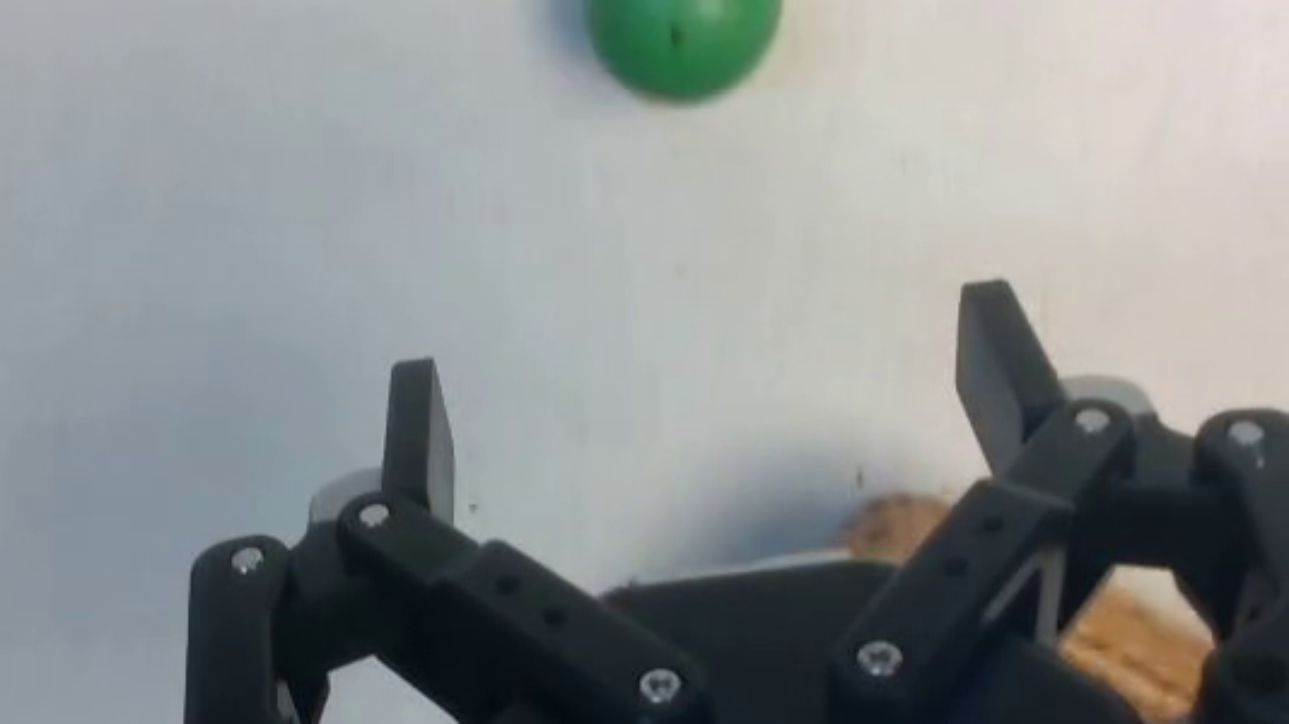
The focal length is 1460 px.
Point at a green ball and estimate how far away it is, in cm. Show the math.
Position in the image: (679, 25)
Opposite edges: (590, 27), (776, 27)
Size in pixels = 776 − 590 = 186 px
True size ≈ 4.0 cm
Distance from the camera = focal length × true size / size in pixels = 1460 × 4.0 / 186 = 31.4 cm
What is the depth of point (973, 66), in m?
0.353
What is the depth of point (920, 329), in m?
0.397
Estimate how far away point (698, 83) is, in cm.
31.8
